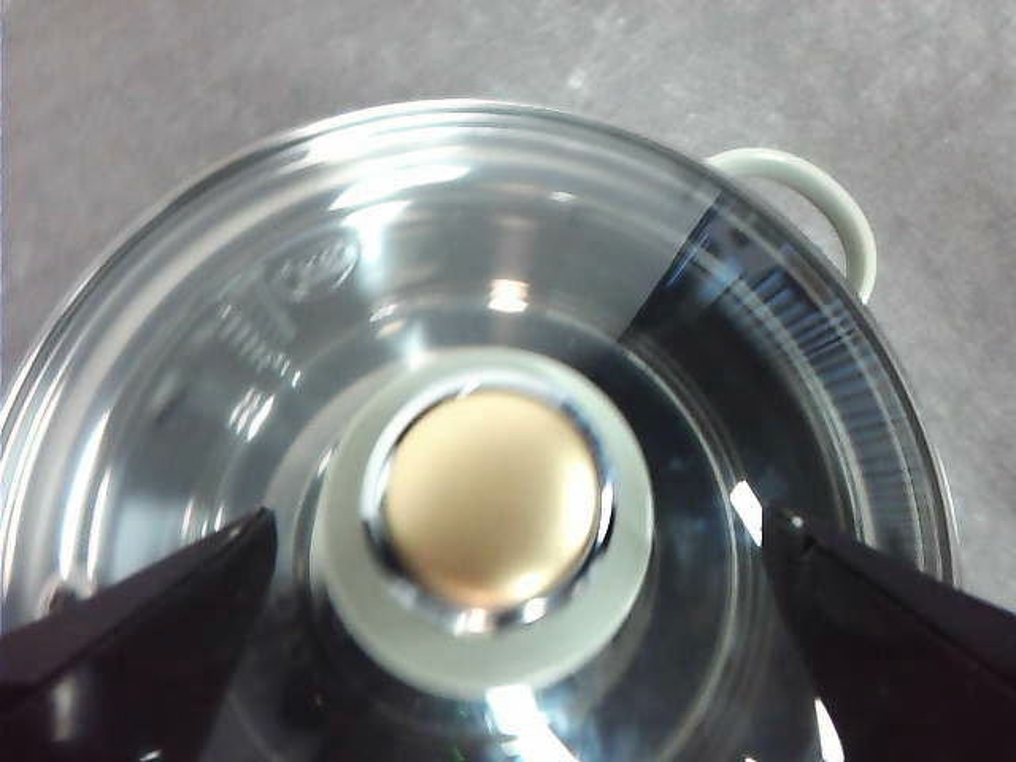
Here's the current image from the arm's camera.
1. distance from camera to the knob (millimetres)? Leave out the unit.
125
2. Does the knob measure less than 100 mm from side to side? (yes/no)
Yes
